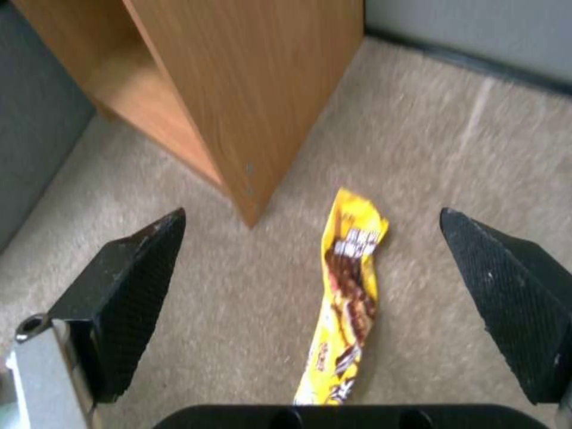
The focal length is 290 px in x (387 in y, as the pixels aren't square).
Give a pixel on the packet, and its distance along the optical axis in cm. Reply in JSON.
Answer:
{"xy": [346, 286], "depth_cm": 29.7}

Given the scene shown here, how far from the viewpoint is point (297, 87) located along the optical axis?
0.349 m

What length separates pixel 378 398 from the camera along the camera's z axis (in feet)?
0.879

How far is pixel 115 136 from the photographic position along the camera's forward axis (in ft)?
1.795

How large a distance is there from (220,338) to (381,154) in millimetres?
257

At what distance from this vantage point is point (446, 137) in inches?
13.94

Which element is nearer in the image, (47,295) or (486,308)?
(486,308)

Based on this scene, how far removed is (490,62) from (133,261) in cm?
45.6

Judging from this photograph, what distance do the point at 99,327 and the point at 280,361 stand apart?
0.831ft

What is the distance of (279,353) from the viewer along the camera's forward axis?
306 millimetres

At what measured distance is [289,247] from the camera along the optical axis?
35.4 cm

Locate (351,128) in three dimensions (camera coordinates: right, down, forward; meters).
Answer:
(0.089, -0.088, 0.396)

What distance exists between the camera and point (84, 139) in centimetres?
56.1

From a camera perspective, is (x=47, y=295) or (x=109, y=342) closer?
(x=109, y=342)

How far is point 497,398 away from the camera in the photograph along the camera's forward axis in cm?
24.6

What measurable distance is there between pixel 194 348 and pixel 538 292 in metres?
0.329

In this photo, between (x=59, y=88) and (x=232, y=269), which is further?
(x=59, y=88)

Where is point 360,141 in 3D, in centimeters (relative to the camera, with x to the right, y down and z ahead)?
(9.8, -7.3, 38.5)
